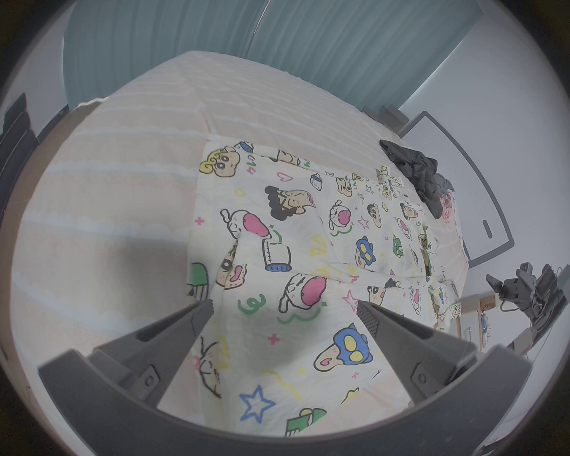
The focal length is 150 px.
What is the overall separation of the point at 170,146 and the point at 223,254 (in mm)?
161

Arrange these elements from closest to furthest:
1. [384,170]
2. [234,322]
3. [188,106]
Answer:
[234,322]
[188,106]
[384,170]

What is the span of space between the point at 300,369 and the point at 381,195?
0.344 m

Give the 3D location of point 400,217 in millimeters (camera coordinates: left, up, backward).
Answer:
(-272, 26, -310)

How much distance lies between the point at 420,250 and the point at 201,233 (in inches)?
16.95

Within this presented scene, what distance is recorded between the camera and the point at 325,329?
10.9cm

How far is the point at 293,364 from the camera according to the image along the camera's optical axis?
89mm

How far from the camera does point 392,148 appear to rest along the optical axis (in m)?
0.566

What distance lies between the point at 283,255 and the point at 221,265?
0.167 ft

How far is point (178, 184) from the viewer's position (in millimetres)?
139

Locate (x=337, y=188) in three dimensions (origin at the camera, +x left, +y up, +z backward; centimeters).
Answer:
(-8.7, 6.5, -24.4)

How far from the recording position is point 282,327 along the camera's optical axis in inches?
4.10

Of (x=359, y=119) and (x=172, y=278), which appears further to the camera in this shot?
(x=359, y=119)

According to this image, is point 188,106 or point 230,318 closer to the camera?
point 230,318

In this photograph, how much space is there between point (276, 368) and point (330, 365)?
0.154ft

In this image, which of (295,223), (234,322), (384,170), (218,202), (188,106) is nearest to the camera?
(234,322)

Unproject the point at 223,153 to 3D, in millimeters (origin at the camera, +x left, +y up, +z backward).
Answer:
(74, 90, -166)

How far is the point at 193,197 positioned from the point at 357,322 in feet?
0.660

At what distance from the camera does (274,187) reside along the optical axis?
17.8 cm

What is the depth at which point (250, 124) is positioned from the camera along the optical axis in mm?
240

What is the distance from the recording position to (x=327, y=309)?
0.121m

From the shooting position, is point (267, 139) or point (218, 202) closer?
point (218, 202)

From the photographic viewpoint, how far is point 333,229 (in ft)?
0.632
